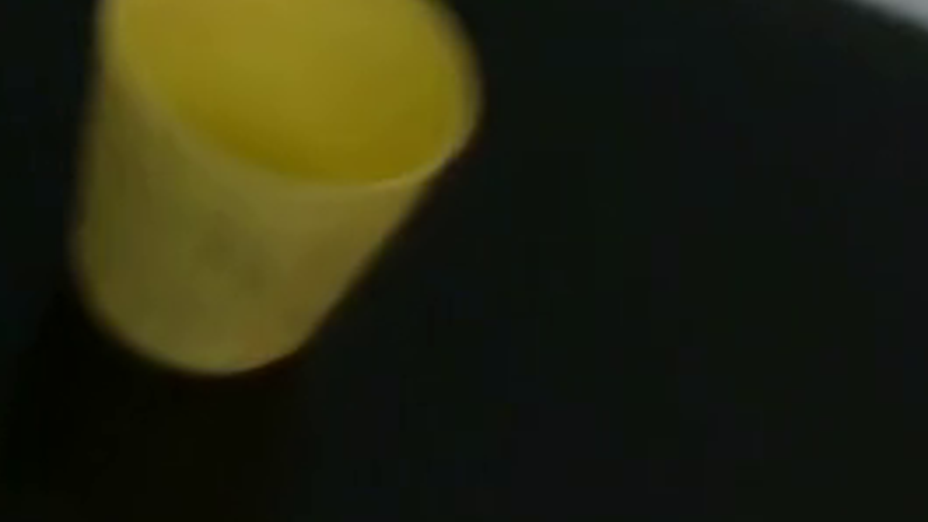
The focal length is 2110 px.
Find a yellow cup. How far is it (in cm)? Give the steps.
Pixel: (281, 89)
Edges: (98, 23), (380, 247)
Span in the image = sqrt((380 - 98)^2 + (247 - 23)^2) = 360 px
Actual span: about 7.5 cm
Depth = focal length * actual span / span in the image = 2110 * 7.5 / 360 = 44.0 cm
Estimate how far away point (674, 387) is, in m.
0.519
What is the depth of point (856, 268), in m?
0.568
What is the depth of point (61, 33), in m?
0.534
